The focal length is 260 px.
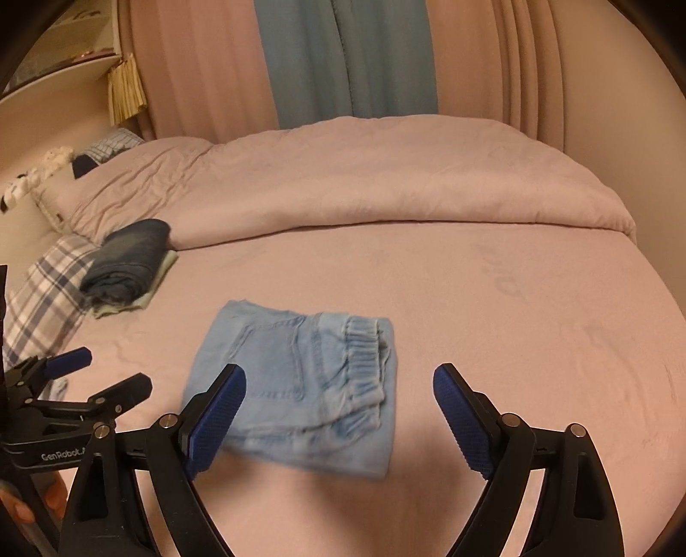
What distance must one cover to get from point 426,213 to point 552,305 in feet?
0.911

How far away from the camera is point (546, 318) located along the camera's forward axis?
0.268 meters

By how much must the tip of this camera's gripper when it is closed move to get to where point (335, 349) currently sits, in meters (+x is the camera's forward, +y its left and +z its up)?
(0.113, 0.005, -0.015)

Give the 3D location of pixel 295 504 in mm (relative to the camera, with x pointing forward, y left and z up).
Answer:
(178, 39, -188)

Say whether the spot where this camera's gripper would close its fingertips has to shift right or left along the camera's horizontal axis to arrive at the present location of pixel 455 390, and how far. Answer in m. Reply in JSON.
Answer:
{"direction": "right", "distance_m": 0.042}

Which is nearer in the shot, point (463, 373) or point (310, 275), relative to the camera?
point (463, 373)

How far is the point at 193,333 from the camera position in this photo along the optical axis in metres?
0.367

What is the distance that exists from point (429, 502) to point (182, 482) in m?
0.212

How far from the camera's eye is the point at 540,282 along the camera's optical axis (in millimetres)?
313

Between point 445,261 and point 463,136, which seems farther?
point 463,136

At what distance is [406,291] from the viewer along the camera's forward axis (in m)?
0.359

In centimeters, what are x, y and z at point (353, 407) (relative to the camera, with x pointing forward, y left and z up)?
(21.4, -1.2, -9.8)

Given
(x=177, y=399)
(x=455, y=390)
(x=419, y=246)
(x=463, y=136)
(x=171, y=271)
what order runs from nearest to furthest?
1. (x=455, y=390)
2. (x=177, y=399)
3. (x=419, y=246)
4. (x=171, y=271)
5. (x=463, y=136)

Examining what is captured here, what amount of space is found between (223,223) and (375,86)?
37.29 inches

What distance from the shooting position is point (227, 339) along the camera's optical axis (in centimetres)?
32.6

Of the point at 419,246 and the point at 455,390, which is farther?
the point at 419,246

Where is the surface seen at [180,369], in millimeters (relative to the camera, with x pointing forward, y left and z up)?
(315, 227, -108)

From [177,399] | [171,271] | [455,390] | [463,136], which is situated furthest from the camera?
[463,136]

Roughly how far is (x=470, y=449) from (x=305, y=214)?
484 mm

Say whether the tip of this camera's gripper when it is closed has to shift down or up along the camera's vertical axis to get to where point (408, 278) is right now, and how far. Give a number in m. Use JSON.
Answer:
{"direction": "up", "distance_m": 0.059}

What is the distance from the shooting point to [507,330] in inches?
10.78

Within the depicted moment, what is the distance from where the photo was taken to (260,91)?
942mm

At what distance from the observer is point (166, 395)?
284 millimetres

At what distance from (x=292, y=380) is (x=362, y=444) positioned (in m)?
0.102

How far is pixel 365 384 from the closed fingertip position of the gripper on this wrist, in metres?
0.101

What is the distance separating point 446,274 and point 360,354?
21.3cm

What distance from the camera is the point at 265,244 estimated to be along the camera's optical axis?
51.5cm
